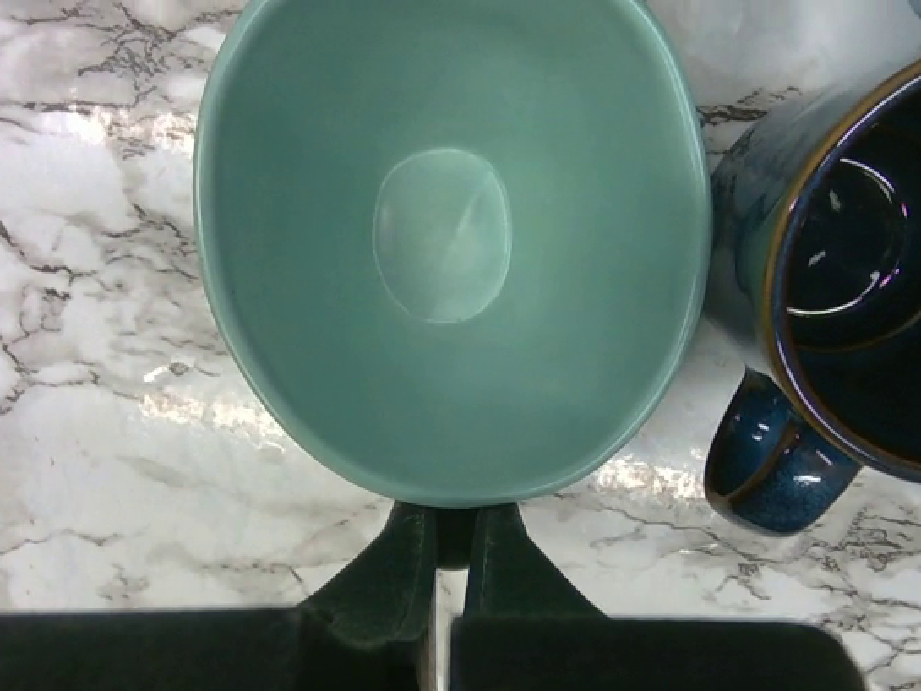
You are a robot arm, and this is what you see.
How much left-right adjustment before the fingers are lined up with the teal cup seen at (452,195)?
0.003 meters to the left
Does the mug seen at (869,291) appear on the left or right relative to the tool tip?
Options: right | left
right
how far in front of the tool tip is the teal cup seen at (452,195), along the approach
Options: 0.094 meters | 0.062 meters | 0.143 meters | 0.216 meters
0.062 meters
